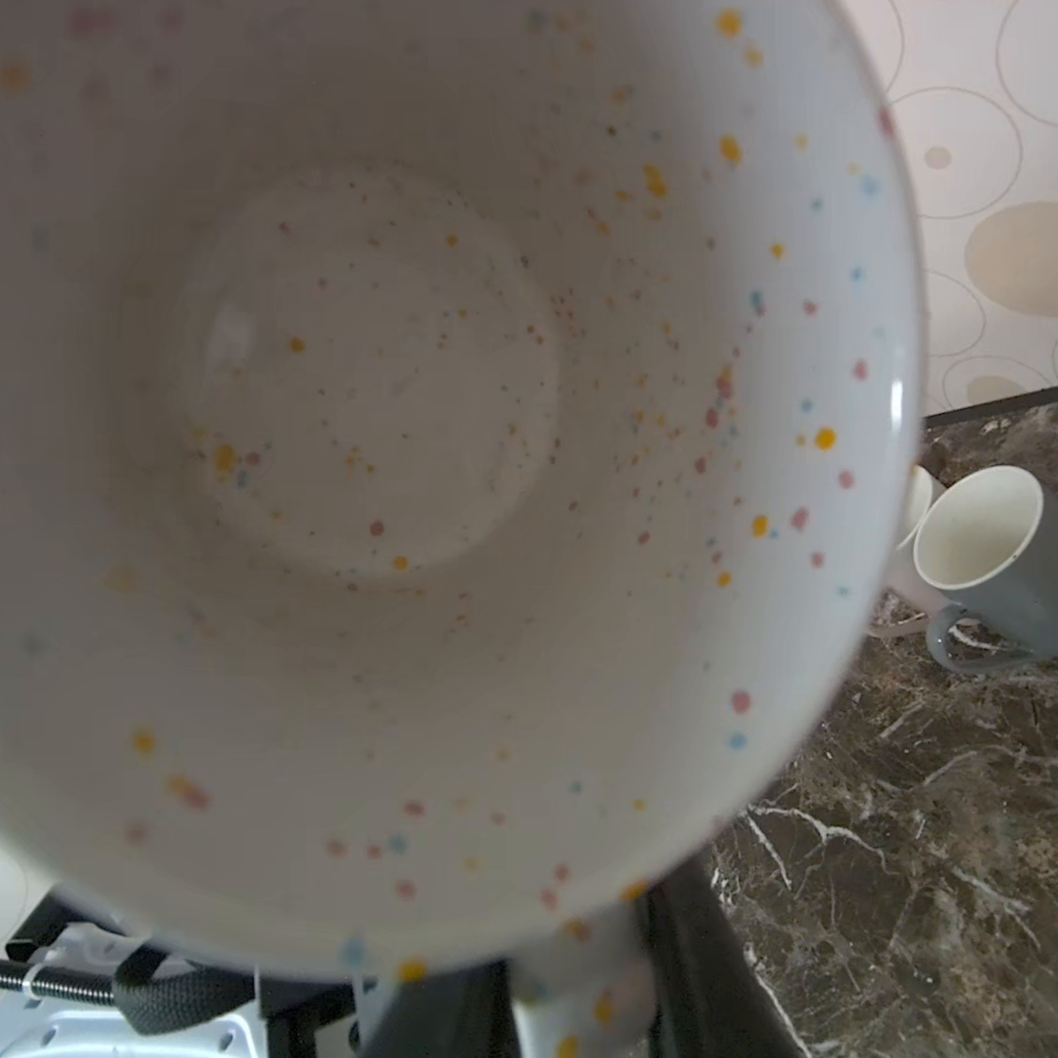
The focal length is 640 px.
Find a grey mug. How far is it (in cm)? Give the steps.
Position in the image: (1021, 572)
Edge pixels: (1003, 466), (1033, 660)
Span in pixels = √((1033 − 1003)² + (660 − 466)²) = 196 px
Physical span ≈ 11.3 cm
Distance from the camera = focal length × physical span ÷ span in pixels = 640 × 11.3 ÷ 196 = 36.9 cm
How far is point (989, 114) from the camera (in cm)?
41.7
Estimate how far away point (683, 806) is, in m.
0.07
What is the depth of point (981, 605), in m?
0.37
